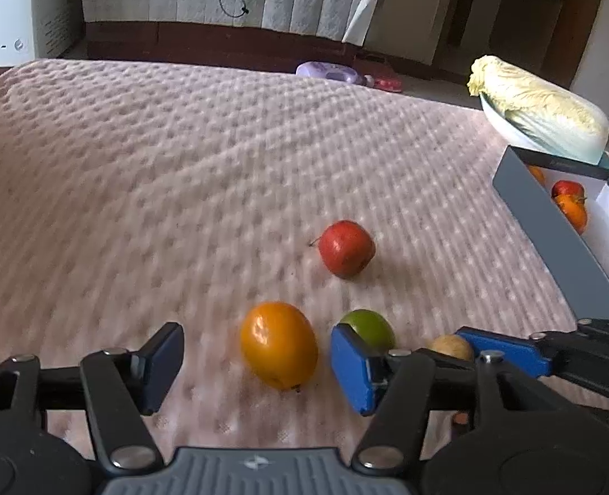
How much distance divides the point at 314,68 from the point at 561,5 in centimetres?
213.3

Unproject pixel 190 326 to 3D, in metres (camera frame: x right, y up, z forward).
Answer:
(-0.055, -0.039, 0.196)

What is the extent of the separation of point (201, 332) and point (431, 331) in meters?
0.125

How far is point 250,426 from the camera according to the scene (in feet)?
0.545

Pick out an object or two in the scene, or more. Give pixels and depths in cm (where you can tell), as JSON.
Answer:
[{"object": "red apple", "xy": [345, 248], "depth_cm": 22.8}, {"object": "napa cabbage", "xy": [540, 109], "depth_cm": 42.9}, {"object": "green fruit", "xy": [367, 328]}, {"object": "brownish kiwi-like fruit", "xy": [451, 346]}, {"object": "orange fruit", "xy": [278, 353], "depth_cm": 17.0}, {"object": "grey box", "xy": [550, 231], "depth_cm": 28.8}]

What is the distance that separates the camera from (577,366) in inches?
6.15

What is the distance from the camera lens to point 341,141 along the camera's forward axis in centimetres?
36.3

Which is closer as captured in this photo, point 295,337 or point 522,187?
point 295,337

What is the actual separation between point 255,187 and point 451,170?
192 mm

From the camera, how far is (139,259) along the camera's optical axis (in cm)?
21.9

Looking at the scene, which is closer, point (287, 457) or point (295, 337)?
point (287, 457)

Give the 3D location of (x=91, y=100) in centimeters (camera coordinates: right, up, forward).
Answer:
(-19.5, 13.6, 33.6)

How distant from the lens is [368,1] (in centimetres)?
145.4

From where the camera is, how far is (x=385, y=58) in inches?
78.63

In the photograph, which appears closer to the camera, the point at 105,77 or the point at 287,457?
the point at 287,457

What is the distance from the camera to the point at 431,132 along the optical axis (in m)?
0.420

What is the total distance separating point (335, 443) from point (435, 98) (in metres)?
2.074

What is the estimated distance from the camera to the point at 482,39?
307.3 centimetres
